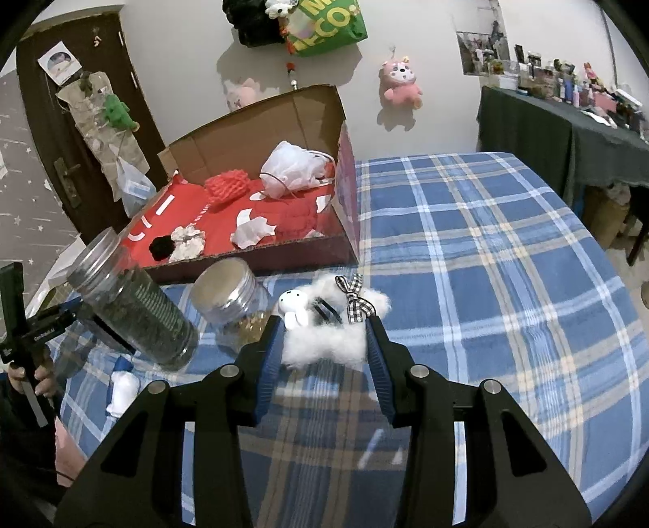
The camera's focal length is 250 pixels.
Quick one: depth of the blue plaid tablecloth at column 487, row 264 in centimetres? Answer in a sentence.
Relative to the camera, the blue plaid tablecloth at column 487, row 264 sits at a depth of 18.0 centimeters.

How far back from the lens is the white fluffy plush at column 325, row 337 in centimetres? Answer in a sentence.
Along the camera's viewing axis, the white fluffy plush at column 325, row 337 is 11.6 centimeters out.

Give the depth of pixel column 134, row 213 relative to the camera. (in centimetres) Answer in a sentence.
From the viewpoint of this photo, pixel column 134, row 213 is 102.3 centimeters away.

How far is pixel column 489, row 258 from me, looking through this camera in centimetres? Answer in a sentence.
In this image, the depth of pixel column 489, row 258 is roughly 18.4 centimeters.

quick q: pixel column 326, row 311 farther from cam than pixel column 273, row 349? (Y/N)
Y.

